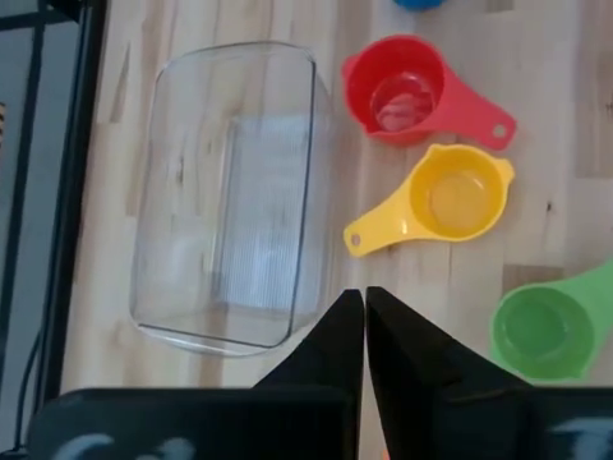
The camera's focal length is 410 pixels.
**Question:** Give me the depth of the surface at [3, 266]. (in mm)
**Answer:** The camera is 1851 millimeters from the surface at [3, 266].

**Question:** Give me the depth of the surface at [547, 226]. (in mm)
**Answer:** The camera is 333 millimeters from the surface at [547, 226].

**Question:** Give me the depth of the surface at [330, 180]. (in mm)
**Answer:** The camera is 409 millimeters from the surface at [330, 180].

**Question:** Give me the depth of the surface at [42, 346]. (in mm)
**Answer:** The camera is 509 millimeters from the surface at [42, 346].

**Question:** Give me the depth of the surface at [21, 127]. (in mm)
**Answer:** The camera is 1890 millimeters from the surface at [21, 127].

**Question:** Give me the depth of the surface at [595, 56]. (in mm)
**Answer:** The camera is 331 millimeters from the surface at [595, 56].

